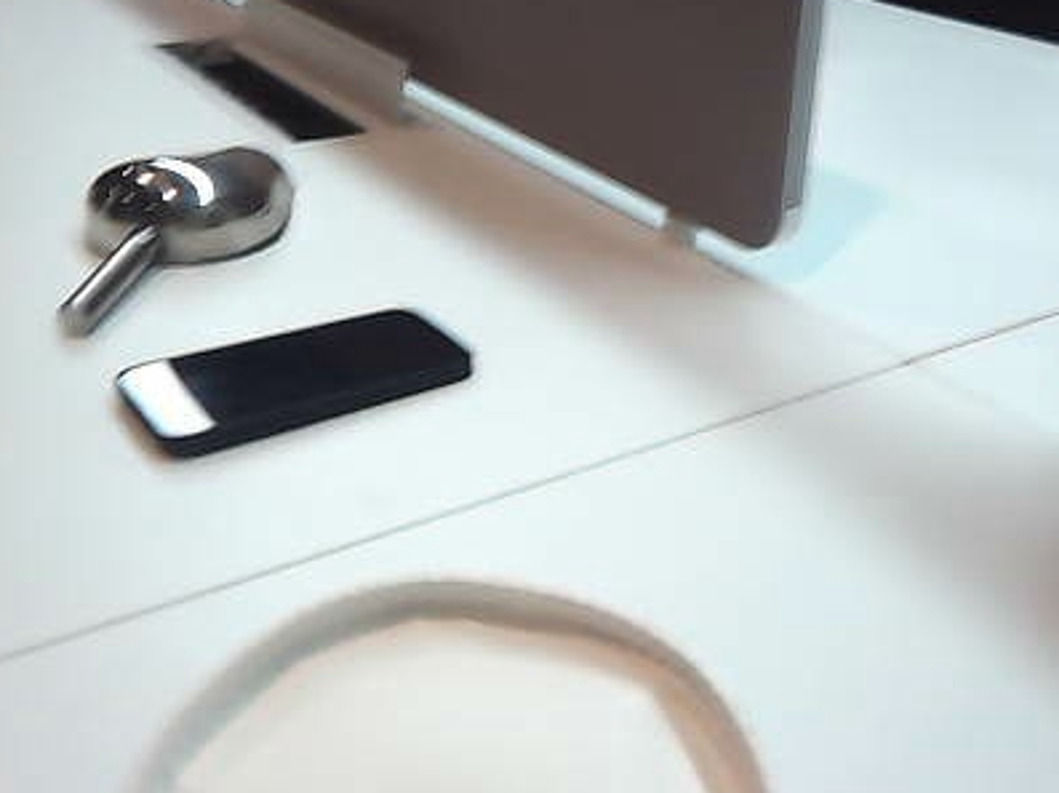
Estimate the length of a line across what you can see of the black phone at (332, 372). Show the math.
True size ≈ 16.0 cm
Opposite edges: (141, 415), (458, 345)
Size in the image = sqrt((458 - 141)^2 + (415 - 345)^2) = 325 px
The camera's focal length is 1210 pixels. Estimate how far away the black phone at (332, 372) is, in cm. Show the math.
Depth = focal length * true size / size in the image = 1210 * 16.0 / 325 = 59.6 cm
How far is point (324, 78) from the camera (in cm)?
113.7
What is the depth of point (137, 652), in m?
0.437
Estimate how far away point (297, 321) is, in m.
0.679
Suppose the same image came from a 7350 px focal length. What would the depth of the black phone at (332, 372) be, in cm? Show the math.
Depth = focal length * true size / size in the image = 7350 * 16.0 / 325 = 361.8 cm
